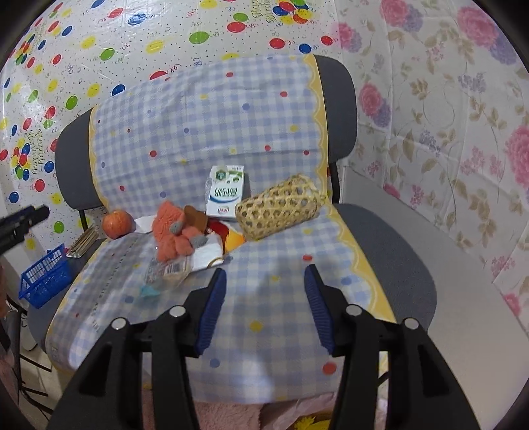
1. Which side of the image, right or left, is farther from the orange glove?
Right.
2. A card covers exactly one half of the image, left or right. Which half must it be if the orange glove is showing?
Right.
